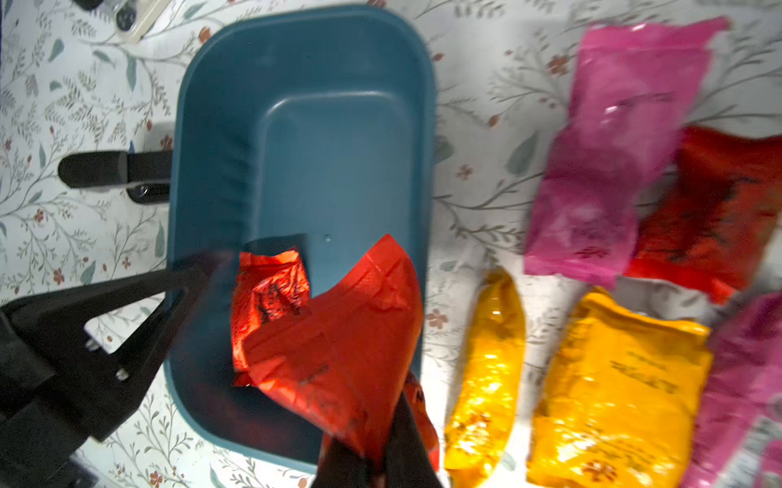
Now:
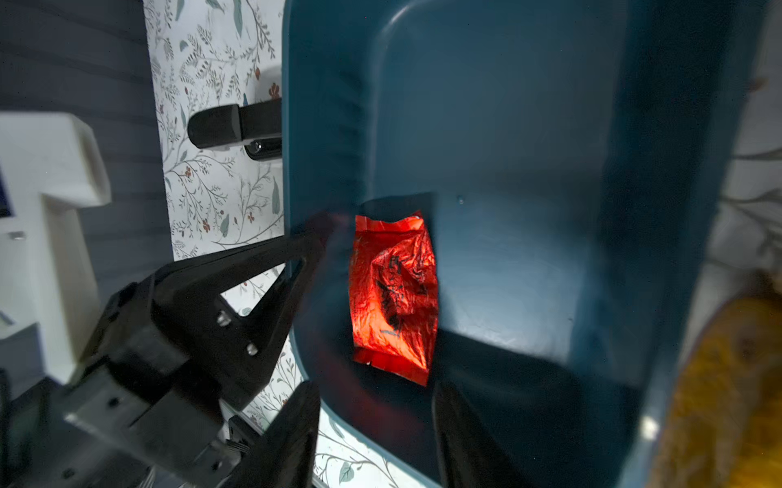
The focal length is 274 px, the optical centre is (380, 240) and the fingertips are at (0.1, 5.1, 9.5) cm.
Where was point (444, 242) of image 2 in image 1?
[316, 271]
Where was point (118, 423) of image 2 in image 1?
out of view
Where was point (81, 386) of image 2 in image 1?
out of view
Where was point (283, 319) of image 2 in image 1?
[159, 345]
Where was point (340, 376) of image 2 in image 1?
[219, 403]
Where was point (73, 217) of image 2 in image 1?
out of view
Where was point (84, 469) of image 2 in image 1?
out of view
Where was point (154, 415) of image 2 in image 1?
[9, 428]
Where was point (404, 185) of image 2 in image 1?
[284, 227]
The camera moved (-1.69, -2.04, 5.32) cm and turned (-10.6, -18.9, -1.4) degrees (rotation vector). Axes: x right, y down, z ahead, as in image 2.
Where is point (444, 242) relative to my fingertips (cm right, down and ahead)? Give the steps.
Same point in image 1: (316, 271)
Lens distortion: small
With the camera's turn undone = (316, 271) rotated by (10.6, 18.9, 1.4) degrees = (408, 219)
Parallax in x = 408 − 444 = -36 px
Pixels from centre = 408 − 380 = 28 px
Depth = (focal length × move right − pixels from centre × move ahead) ÷ parallax = (274 × (-1.69) − 28 × 5.32) ÷ (-36) = (-463.06 − 148.96) ÷ (-36) = -612.02 ÷ (-36) = 17.0 cm
Right of the camera = (x − centre x) × depth ÷ focal length = (444 − 380) × 17.0 ÷ 274 = 4.0 cm
Down from the camera = (y − centre y) × depth ÷ focal length = (242 − 240) × 17.0 ÷ 274 = 0.1 cm
Offset = (right, down, depth) − fingertips = (4.0, 0.1, 17.0) − (0.1, 5.1, 9.5) = (3.9, -5.0, 7.5) cm
Would the fingertips close on that exact spot? no
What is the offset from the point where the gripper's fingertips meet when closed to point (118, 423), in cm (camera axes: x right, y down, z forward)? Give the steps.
Same point in image 1: out of view, so can't triangulate
Depth by eye ≈ 9.1 cm
Right of the camera ≈ -8.7 cm
Down from the camera ≈ 5.7 cm
Offset = (right, down, depth) − fingertips = (-8.7, 5.7, 9.1) − (0.1, 5.1, 9.5) = (-8.8, 0.6, -0.4) cm
Would the fingertips close on that exact spot? no
